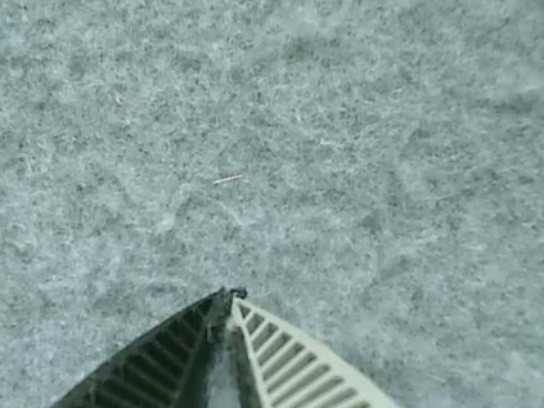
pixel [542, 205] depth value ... 0.133 m
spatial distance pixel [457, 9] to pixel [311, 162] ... 0.049 m
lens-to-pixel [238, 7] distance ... 0.147 m
